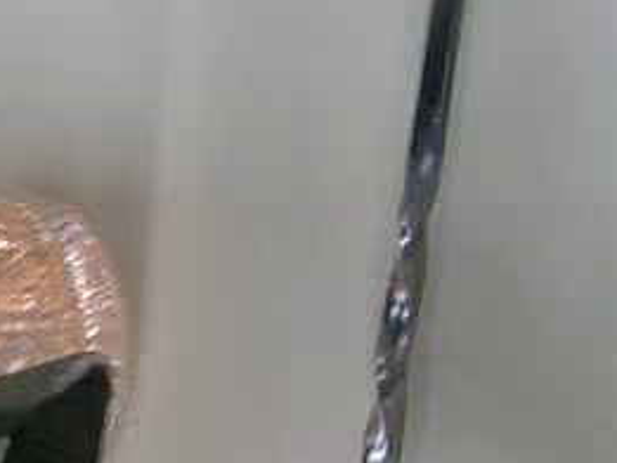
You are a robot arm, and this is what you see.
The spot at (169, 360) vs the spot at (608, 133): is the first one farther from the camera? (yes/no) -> Yes
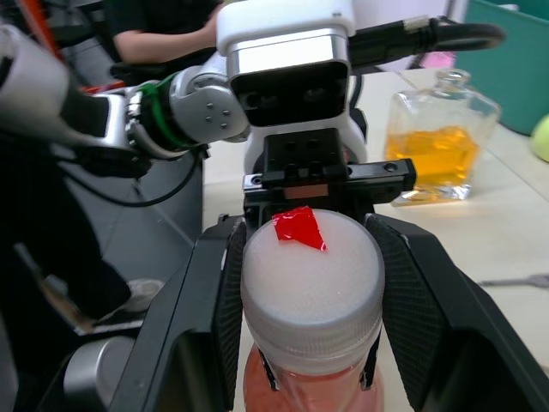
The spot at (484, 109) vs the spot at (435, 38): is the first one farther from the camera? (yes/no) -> Yes
